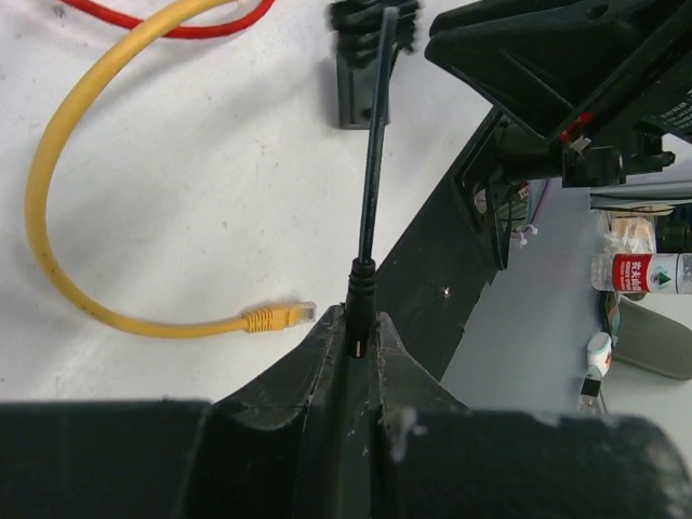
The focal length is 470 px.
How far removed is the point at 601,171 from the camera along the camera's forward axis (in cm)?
39.4

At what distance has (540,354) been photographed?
601mm

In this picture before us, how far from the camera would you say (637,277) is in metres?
0.708

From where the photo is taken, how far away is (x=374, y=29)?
0.286 metres

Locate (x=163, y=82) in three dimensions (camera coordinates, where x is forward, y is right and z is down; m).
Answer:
(0.232, -0.088, -0.085)

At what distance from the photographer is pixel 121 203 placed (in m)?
0.219

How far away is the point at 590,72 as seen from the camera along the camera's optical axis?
0.698ft

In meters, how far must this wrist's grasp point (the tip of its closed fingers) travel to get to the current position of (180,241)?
0.129

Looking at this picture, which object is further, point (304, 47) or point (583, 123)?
point (304, 47)

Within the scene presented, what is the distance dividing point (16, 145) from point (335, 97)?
7.38 inches

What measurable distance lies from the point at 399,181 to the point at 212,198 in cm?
16.8

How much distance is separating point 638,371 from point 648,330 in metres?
0.220

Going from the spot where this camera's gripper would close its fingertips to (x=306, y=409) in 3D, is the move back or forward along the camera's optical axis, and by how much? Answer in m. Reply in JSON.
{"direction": "back", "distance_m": 0.078}

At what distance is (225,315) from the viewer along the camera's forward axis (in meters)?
0.259

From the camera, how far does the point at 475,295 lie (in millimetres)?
461

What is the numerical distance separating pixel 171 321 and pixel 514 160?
369mm

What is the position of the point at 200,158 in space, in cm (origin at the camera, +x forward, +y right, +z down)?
(24.7, -7.5, -5.2)

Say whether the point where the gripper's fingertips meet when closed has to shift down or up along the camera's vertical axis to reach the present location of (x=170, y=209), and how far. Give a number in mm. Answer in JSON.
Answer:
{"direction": "up", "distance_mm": 43}

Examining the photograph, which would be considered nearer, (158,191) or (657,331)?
(158,191)

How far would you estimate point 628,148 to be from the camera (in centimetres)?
37.8

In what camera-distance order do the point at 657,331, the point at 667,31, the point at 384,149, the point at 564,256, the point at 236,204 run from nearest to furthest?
the point at 667,31, the point at 236,204, the point at 384,149, the point at 564,256, the point at 657,331

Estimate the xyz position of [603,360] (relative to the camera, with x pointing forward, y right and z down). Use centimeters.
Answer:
(74.8, 43.1, 16.9)

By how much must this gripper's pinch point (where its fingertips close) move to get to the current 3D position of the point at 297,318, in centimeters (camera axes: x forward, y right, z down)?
(13.3, -3.3, 1.7)

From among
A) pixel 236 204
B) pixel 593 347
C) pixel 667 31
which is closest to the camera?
pixel 667 31

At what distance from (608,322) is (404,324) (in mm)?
630

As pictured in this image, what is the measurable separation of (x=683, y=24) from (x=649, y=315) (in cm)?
266.4

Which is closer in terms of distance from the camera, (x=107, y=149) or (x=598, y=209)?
(x=107, y=149)
